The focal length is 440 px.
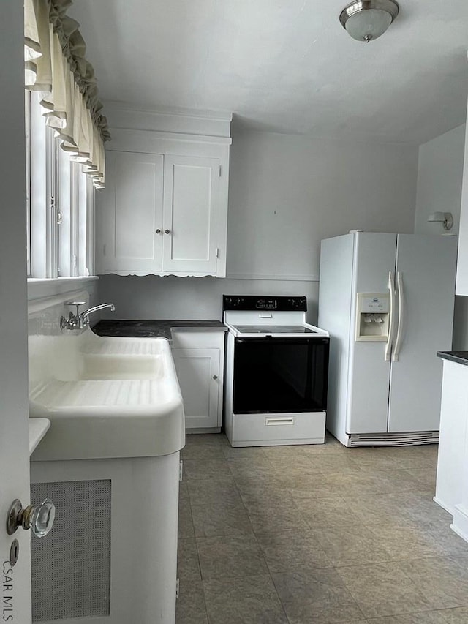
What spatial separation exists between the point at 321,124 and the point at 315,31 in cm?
141

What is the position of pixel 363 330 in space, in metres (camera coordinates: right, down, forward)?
(0.96, 0.14, 3.27)

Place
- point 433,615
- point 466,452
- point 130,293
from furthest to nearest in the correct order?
point 130,293
point 466,452
point 433,615

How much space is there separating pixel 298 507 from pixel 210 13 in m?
2.51

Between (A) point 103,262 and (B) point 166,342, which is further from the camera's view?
(A) point 103,262

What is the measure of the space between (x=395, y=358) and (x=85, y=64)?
2662mm

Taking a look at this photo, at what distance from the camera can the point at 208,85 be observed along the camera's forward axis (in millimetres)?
2773

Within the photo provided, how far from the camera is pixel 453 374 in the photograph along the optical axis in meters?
2.38

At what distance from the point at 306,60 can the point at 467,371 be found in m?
1.87

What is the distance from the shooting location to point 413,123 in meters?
3.38

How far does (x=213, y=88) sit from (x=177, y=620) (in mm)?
2832

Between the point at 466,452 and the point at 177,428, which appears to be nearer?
the point at 177,428

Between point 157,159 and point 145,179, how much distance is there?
0.17 meters

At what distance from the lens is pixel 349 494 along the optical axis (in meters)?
2.60

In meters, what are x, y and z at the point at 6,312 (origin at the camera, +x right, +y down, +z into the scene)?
(-0.31, 0.00, 0.59)

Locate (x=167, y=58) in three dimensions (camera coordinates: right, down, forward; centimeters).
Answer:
(-37, -140, 243)

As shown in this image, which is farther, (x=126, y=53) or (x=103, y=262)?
(x=103, y=262)

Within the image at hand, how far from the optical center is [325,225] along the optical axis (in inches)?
153

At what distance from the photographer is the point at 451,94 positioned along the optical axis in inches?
111

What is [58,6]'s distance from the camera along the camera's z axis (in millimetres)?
1448

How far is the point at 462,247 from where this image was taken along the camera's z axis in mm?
2404

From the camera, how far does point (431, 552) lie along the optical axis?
2.07 meters

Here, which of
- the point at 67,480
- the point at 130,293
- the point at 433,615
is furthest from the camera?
the point at 130,293
